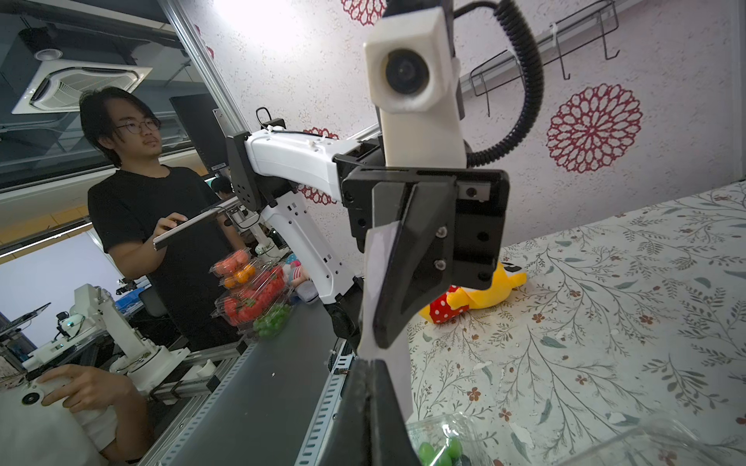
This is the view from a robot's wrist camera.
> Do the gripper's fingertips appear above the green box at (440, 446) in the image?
Yes.
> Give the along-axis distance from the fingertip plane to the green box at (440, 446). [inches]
Still 3.8 in.
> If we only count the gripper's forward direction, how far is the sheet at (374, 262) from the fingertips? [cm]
Around 3.2 cm to go.
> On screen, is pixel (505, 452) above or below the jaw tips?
In the picture, pixel (505, 452) is below the jaw tips.
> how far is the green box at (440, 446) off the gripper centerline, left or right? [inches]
3.0 in right, approximately.
